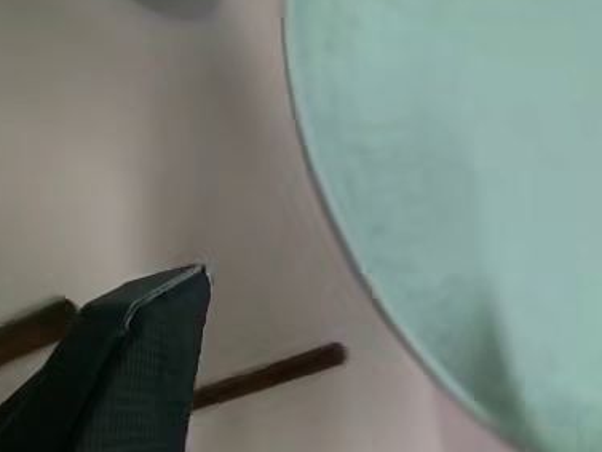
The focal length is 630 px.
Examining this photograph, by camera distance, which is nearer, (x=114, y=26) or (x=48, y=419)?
(x=48, y=419)

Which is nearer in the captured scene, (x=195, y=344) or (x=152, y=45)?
(x=195, y=344)

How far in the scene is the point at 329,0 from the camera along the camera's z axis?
0.139m

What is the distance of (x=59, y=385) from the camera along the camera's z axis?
0.066 meters

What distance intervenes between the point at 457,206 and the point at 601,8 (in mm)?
80

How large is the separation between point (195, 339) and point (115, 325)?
25mm

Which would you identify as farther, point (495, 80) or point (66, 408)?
point (495, 80)

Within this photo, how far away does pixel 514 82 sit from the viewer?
0.160 meters

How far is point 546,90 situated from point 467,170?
35 millimetres

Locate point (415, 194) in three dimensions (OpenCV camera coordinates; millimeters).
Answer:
(26, -7, 138)

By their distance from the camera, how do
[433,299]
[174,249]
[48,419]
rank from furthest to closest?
[174,249]
[433,299]
[48,419]

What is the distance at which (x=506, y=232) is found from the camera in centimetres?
14.7

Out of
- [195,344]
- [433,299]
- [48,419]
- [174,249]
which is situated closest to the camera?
[48,419]

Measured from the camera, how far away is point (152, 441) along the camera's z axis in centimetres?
7.7

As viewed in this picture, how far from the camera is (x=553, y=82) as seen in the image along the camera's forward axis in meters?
0.160

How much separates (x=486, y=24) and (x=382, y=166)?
0.058 m

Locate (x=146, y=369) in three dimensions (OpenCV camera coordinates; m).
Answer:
(-0.018, 0.017, 0.076)

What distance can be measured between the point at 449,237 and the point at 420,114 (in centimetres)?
3.0

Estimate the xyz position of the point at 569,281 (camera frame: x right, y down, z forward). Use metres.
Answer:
(0.066, 0.014, 0.148)

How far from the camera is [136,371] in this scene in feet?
0.241

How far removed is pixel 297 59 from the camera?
127mm

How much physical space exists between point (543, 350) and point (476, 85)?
6.8cm

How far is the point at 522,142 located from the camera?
0.504 feet
